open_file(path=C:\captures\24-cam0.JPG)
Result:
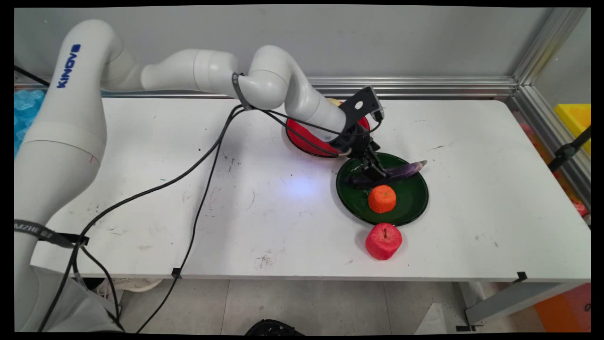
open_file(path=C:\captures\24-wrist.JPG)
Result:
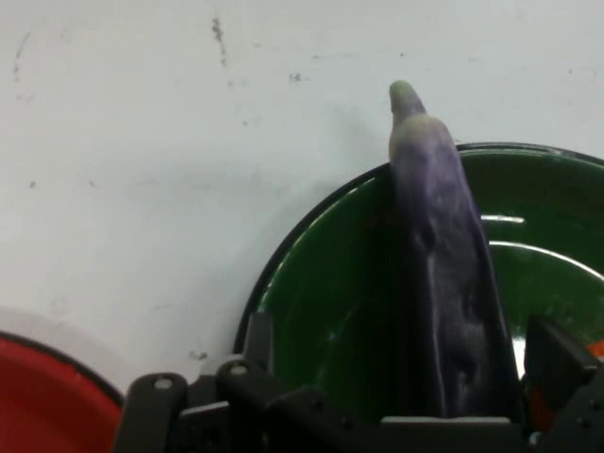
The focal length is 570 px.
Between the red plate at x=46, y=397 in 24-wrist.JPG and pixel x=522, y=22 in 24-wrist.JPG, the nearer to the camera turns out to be the red plate at x=46, y=397 in 24-wrist.JPG.
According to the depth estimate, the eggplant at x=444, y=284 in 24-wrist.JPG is 0.205 metres from the camera.
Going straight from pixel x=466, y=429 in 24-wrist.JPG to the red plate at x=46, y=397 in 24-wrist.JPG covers 0.168 metres.
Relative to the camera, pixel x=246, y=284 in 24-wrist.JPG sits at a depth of 0.262 metres.
